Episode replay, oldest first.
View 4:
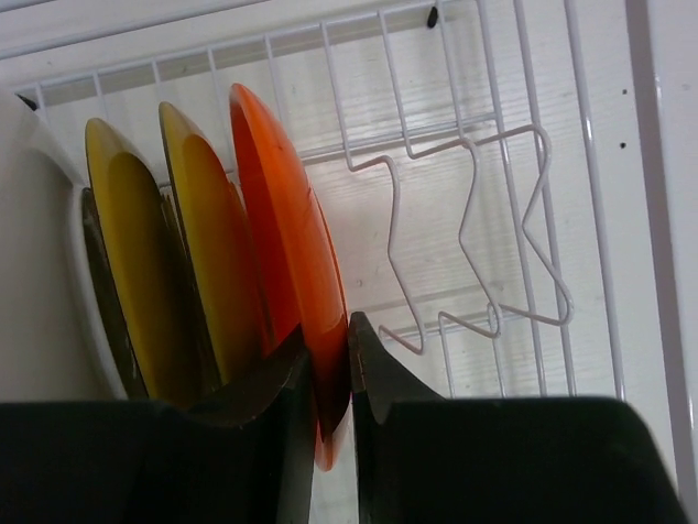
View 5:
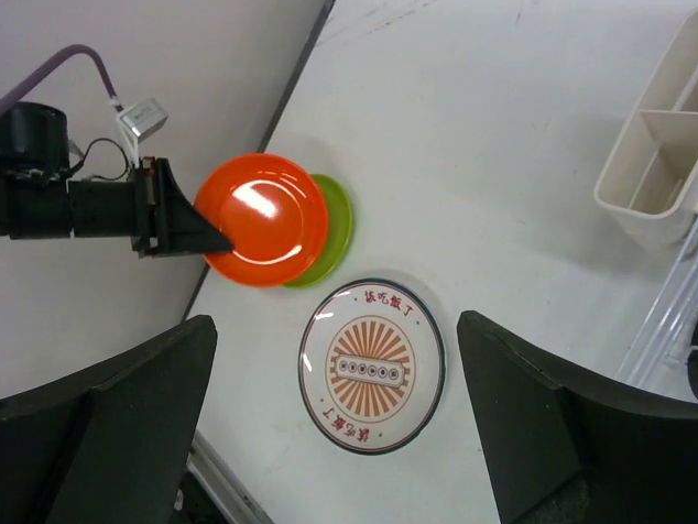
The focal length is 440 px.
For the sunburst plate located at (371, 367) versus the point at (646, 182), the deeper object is the sunburst plate located at (371, 367).
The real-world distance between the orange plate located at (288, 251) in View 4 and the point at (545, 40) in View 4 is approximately 21 centimetres.
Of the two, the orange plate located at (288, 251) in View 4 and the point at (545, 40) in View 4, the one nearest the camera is the orange plate located at (288, 251) in View 4.
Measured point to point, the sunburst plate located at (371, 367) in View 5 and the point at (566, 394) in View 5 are 39 centimetres apart.
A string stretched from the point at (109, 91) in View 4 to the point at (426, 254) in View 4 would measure 20 centimetres.
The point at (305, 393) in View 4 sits 10 centimetres from the camera.
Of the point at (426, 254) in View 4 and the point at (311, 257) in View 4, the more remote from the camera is the point at (426, 254) in View 4.
